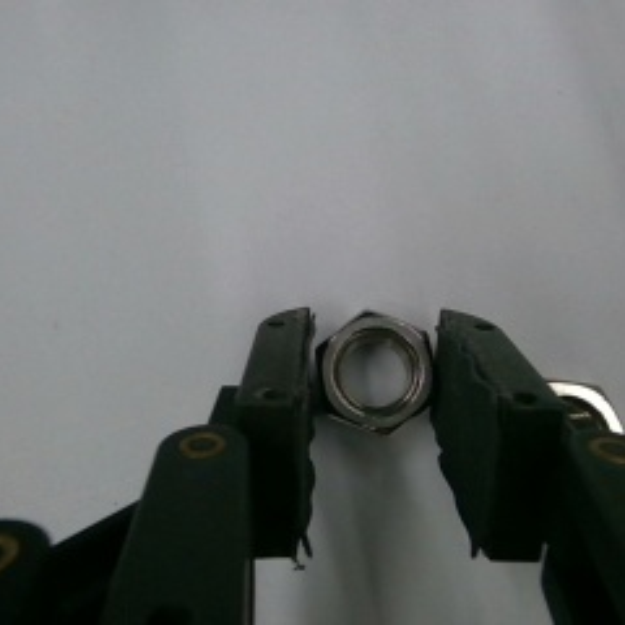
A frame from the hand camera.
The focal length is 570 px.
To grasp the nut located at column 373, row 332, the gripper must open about 2 cm.
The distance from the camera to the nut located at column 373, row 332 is 10 cm.
